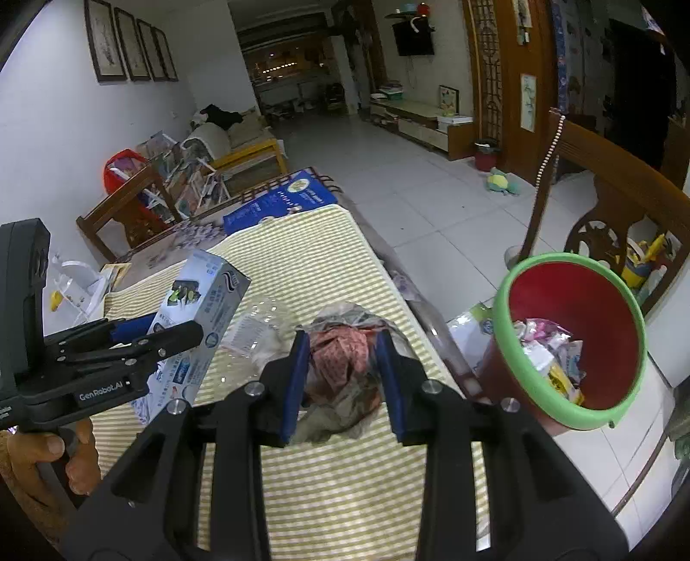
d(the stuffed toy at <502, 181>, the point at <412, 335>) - 2.01 m
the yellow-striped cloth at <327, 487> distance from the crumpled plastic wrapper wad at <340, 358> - 0.20 m
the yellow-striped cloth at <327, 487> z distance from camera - 0.20 m
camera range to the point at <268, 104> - 4.73 m
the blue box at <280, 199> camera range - 0.63 m
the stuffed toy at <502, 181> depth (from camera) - 1.74 m
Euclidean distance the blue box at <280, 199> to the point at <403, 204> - 1.42 m
